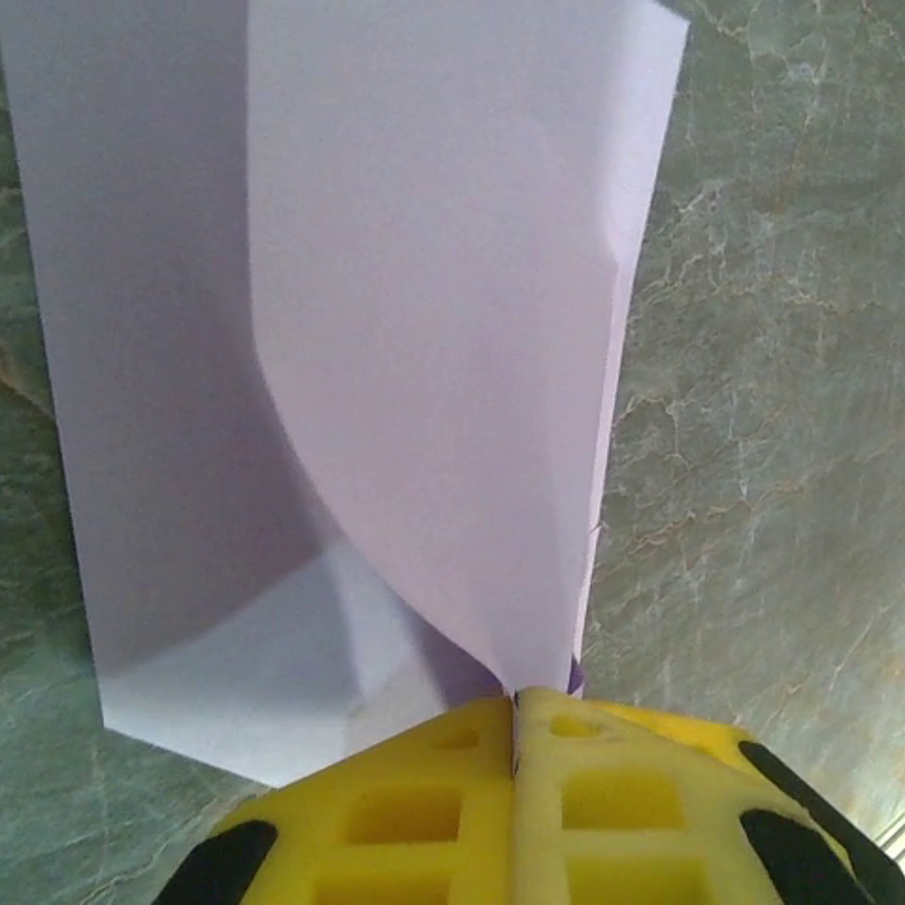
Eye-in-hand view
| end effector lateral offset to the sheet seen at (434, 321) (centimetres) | 1.5 to the left |
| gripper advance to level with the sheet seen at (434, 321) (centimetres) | 4.4 |
